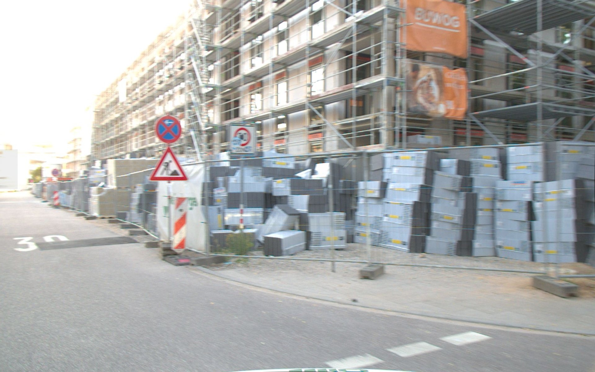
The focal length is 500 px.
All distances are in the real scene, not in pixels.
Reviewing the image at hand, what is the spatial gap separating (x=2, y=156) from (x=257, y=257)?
76541 millimetres

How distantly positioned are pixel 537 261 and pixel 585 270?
4.46 ft

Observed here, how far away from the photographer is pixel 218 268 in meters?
9.90

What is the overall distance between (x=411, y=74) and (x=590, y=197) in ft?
20.0

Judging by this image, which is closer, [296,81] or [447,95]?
[447,95]

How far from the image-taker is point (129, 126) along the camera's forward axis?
53.6m

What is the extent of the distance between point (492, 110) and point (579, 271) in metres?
9.53

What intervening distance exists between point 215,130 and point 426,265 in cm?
1796

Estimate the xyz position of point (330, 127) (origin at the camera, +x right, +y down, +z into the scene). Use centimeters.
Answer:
(110, -206, 1960)

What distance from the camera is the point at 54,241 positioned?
16.4 m

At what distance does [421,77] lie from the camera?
15648mm

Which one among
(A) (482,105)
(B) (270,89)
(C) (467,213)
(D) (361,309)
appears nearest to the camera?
(D) (361,309)

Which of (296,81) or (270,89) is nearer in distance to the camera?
(296,81)

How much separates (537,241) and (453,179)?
251cm

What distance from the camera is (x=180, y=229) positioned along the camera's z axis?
10169 mm

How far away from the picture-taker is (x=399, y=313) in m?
6.52

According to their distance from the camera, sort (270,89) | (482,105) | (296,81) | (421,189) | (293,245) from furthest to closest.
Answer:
1. (270,89)
2. (296,81)
3. (482,105)
4. (421,189)
5. (293,245)

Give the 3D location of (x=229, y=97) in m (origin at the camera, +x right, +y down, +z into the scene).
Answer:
(-4.22, -4.71, 28.88)

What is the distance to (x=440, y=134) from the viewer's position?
1776 centimetres

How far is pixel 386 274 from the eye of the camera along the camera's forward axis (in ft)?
27.9

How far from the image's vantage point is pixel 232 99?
27.0 m

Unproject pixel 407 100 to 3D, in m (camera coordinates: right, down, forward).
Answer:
(3.25, -2.41, 15.40)

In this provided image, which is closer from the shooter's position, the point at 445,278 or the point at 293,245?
the point at 445,278
